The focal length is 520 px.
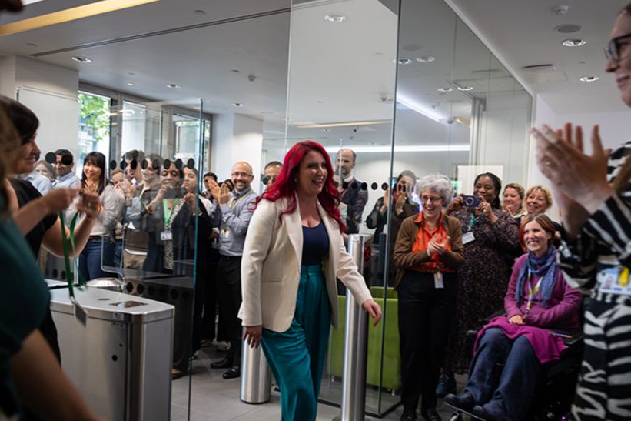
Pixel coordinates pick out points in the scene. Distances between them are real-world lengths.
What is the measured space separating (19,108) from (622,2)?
473 centimetres

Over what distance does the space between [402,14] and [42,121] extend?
324cm

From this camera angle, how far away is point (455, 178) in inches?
204

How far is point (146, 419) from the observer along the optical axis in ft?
6.82

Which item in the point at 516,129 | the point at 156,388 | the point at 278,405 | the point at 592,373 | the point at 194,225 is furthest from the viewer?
the point at 516,129

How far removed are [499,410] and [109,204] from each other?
8.23ft

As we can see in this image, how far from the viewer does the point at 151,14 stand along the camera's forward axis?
214 inches

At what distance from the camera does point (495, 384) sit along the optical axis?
2830 millimetres

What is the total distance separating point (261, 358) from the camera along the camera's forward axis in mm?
3564

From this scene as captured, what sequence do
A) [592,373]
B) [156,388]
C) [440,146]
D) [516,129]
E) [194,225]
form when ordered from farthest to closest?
1. [516,129]
2. [440,146]
3. [194,225]
4. [156,388]
5. [592,373]

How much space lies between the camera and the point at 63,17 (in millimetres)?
5923

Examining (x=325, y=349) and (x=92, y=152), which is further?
(x=92, y=152)

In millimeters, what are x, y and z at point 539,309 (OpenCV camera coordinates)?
(1350, 598, 3053)

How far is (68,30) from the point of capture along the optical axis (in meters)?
6.25

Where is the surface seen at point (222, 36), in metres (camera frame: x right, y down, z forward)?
(-1.08, -2.02, 6.14)

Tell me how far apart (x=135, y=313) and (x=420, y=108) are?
3.01 m

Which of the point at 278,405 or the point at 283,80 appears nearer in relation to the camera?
the point at 278,405

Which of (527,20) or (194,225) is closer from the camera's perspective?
(194,225)

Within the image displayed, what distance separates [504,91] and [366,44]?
138 inches

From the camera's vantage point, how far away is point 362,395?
3234 mm

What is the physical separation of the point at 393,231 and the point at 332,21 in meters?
1.59

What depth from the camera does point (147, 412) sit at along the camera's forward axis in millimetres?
2085

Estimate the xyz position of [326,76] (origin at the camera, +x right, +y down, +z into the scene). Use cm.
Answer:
(8, -98, 385)
